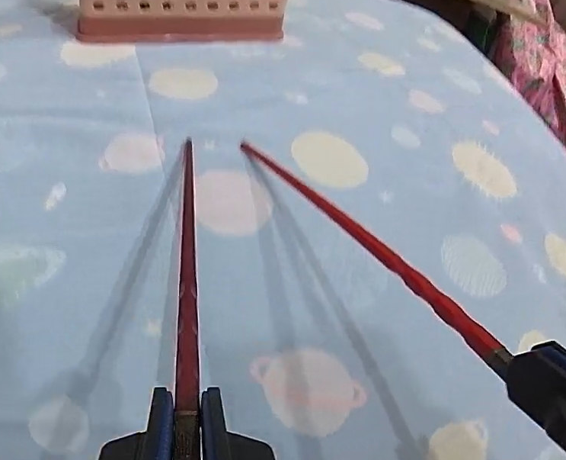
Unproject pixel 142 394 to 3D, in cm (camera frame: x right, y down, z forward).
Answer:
(-5.6, 6.7, 17.6)

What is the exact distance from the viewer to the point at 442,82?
440 millimetres

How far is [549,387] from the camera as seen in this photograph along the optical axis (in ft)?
0.404

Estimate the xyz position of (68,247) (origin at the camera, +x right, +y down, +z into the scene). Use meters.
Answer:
(-0.104, 0.007, 0.212)

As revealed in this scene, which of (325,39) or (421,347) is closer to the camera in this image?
(421,347)

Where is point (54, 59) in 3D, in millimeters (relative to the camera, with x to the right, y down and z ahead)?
(-171, -139, 319)

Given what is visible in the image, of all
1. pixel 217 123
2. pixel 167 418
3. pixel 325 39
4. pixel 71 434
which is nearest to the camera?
pixel 167 418

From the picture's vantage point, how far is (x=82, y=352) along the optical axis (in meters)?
0.180

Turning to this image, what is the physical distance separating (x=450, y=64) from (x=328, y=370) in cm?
40.9

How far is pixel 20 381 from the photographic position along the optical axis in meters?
0.163

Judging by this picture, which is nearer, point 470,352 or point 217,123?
point 470,352

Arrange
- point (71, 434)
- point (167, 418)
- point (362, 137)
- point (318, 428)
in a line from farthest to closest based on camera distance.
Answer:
point (362, 137) → point (318, 428) → point (71, 434) → point (167, 418)

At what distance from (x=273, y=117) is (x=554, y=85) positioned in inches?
37.84

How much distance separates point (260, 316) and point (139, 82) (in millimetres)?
201

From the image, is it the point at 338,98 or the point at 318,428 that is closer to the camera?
the point at 318,428

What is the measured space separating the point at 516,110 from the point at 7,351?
19.92 inches

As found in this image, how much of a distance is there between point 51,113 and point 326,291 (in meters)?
0.207

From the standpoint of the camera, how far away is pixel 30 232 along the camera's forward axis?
21.2cm

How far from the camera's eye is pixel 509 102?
0.464m

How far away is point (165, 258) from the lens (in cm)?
22.2

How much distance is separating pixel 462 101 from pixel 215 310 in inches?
13.35

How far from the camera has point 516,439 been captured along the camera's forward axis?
204 mm

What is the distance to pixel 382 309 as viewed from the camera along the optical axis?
236mm
